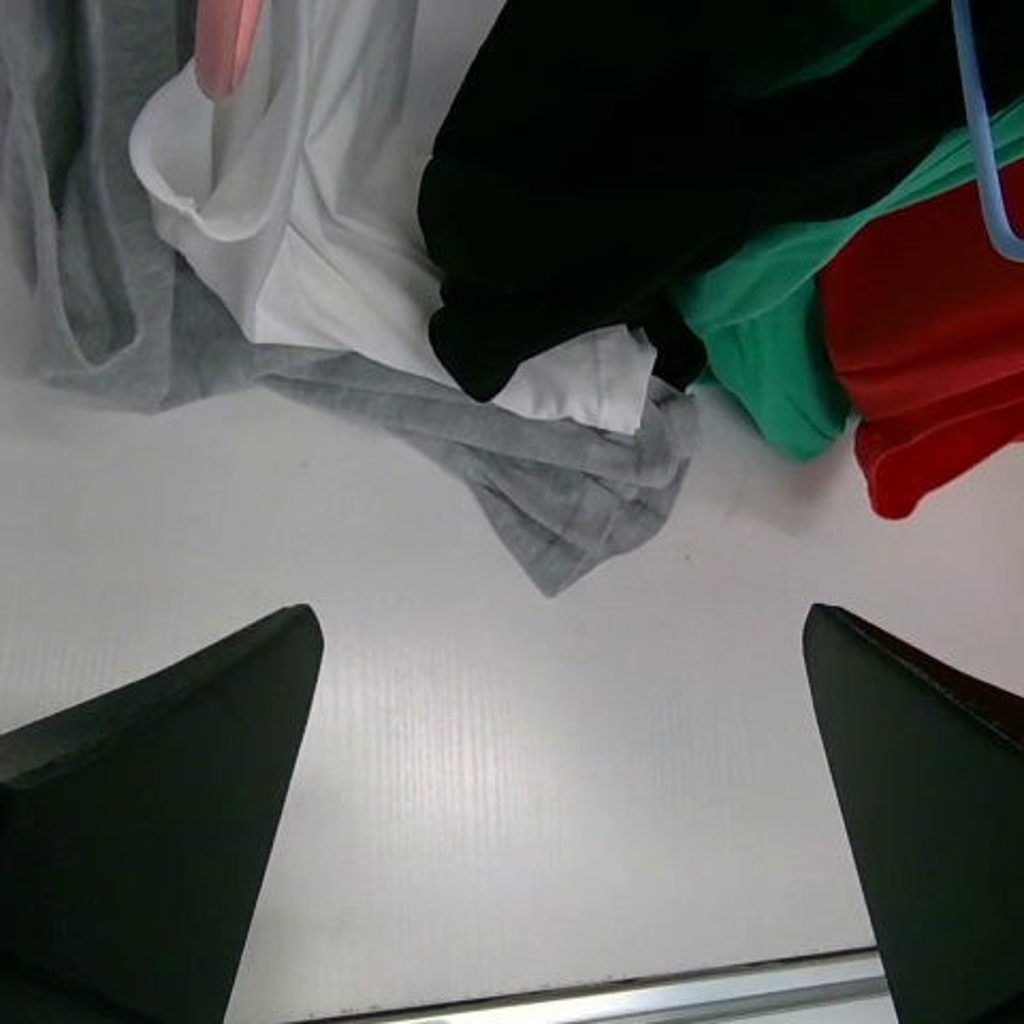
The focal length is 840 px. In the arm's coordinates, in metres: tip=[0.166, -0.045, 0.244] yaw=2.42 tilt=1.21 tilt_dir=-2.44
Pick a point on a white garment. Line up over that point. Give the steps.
White garment: pixel (280, 186)
Spot straight below the gripper: (360, 712)
Offset right in the image ≈ -0.056 m
Offset up in the image ≈ 0.132 m
Image right, in the arm's axes = (cos(yaw), sin(yaw)) = (cos(2.42), sin(2.42)) = (-0.751, 0.661)
Image up, in the arm's axes = (-sin(yaw), cos(yaw)) = (-0.661, -0.751)
Move = offset right · image right + offset up · image up = -0.056 · (-0.751, 0.661) + 0.132 · (-0.661, -0.751) = (-0.045, -0.136) m
Target = tip + move = (0.166, -0.045) + (-0.045, -0.136) = (0.121, -0.181) m
Length of the move = √((-0.045)² + (-0.136)²) = 0.143 m
Already lined up (within 0.02 m)? 0.143 ≥ 0.02, so no
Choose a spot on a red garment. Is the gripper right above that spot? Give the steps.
Red garment: pixel (969, 353)
Spot straight below the gripper: (360, 712)
Offset right in the image ≈ 0.230 m
Offset up in the image ≈ 0.150 m
Image right, in the arm's axes = (cos(yaw), sin(yaw)) = (cos(2.42), sin(2.42)) = (-0.751, 0.661)
Image up, in the arm's axes = (-sin(yaw), cos(yaw)) = (-0.661, -0.751)
Move = offset right · image right + offset up · image up = 0.230 · (-0.751, 0.661) + 0.150 · (-0.661, -0.751) = (-0.272, 0.039) m
Target = tip + move = (0.166, -0.045) + (-0.272, 0.039) = (-0.106, -0.006) m
Length of the move = √((-0.272)² + 0.039²) = 0.275 m
Lined up (within 0.02 m)? 0.275 ≥ 0.02, so no
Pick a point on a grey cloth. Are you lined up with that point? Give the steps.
Grey cloth: pixel (124, 282)
Spot straight below the gripper: (360, 712)
Offset right in the image ≈ -0.103 m
Offset up in the image ≈ 0.132 m
Image right, in the arm's axes = (cos(yaw), sin(yaw)) = (cos(2.42), sin(2.42)) = (-0.751, 0.661)
Image up, in the arm's axes = (-sin(yaw), cos(yaw)) = (-0.661, -0.751)
Move = offset right · image right + offset up · image up = -0.103 · (-0.751, 0.661) + 0.132 · (-0.661, -0.751) = (-0.010, -0.167) m
Target = tip + move = (0.166, -0.045) + (-0.010, -0.167) = (0.156, -0.212) m
Length of the move = √((-0.010)² + (-0.167)²) = 0.167 m
Lined up (within 0.02 m)? 0.167 ≥ 0.02, so no
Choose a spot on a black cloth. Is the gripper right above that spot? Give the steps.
Black cloth: pixel (598, 171)
Spot straight below the gripper: (360, 712)
Offset right in the image ≈ 0.043 m
Offset up in the image ≈ 0.169 m
Image right, in the arm's axes = (cos(yaw), sin(yaw)) = (cos(2.42), sin(2.42)) = (-0.751, 0.661)
Image up, in the arm's axes = (-sin(yaw), cos(yaw)) = (-0.661, -0.751)
Move = offset right · image right + offset up · image up = 0.043 · (-0.751, 0.661) + 0.169 · (-0.661, -0.751) = (-0.144, -0.098) m
Target = tip + move = (0.166, -0.045) + (-0.144, -0.098) = (0.022, -0.143) m
Length of the move = √((-0.144)² + (-0.098)²) = 0.174 m
Lined up (within 0.02 m)? 0.174 ≥ 0.02, so no
